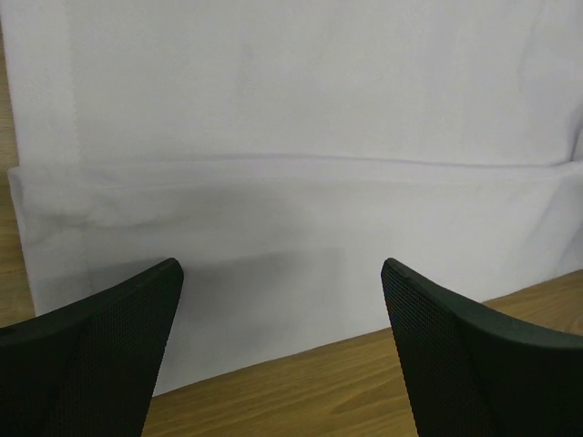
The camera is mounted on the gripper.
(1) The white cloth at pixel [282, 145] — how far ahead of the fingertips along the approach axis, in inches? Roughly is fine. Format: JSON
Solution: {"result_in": 2}
